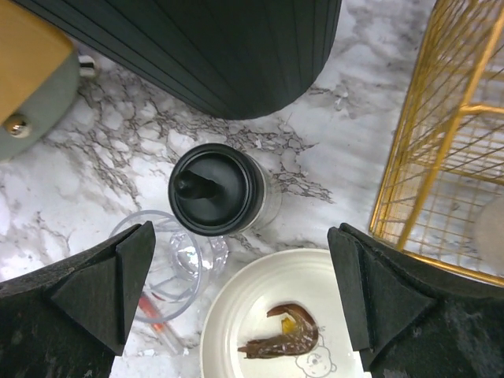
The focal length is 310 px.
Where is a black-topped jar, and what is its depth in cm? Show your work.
Position in the image: (223, 193)
Edge pixels: (224, 145), (224, 234)
Apparent size = 234 − 145 = 89 px
Actual size ≈ 5.8 cm
Depth = focal length × actual size ÷ apparent size = 310 × 5.8 ÷ 89 = 20.2 cm
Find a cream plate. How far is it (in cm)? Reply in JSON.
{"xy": [298, 276], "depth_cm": 28.3}
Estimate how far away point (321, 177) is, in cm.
29.4
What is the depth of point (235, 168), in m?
0.197
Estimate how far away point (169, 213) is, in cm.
32.5
